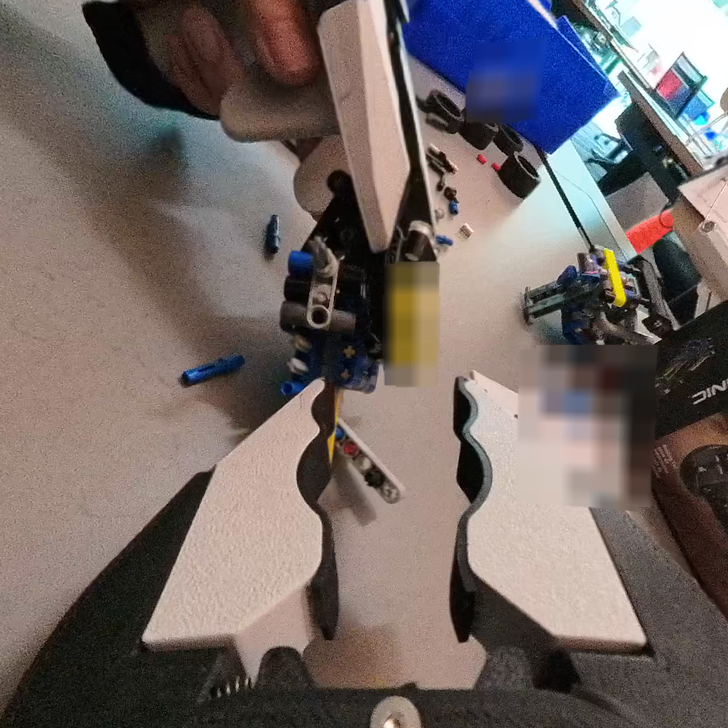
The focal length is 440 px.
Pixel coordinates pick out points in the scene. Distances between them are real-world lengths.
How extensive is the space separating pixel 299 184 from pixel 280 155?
8.4cm

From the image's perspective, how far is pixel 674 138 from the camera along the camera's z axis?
5.560 feet

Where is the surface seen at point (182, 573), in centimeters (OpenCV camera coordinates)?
(-2.9, 3.5, 6.9)

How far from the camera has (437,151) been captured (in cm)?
40.8

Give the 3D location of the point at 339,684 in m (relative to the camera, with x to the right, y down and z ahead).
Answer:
(-0.007, 0.103, 0.127)

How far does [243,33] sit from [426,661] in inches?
9.35

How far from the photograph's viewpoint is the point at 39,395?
13.8 centimetres

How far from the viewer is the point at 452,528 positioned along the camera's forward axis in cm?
18.7

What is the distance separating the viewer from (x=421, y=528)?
178 mm

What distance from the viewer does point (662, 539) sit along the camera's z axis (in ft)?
0.882

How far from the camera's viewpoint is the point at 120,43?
200 millimetres

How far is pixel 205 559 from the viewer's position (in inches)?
2.81

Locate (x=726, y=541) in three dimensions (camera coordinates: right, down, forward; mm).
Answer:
(234, 116, 251)

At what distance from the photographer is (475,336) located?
0.288m
